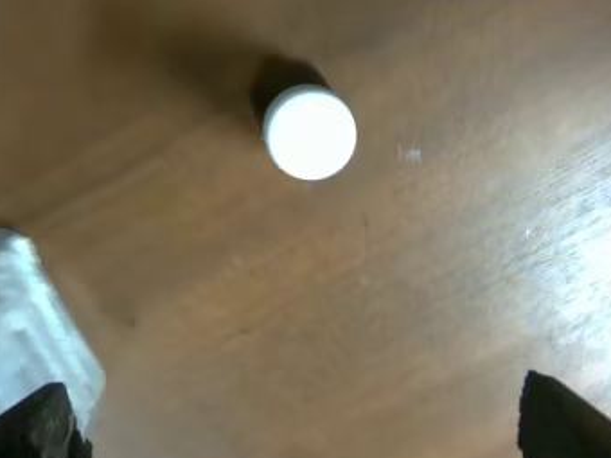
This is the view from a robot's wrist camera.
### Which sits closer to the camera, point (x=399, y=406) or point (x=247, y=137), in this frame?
point (x=247, y=137)

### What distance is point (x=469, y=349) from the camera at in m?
0.339 m

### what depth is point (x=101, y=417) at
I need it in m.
0.337 m

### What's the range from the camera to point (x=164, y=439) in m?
0.343 m

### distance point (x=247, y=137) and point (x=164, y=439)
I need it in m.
0.184 m

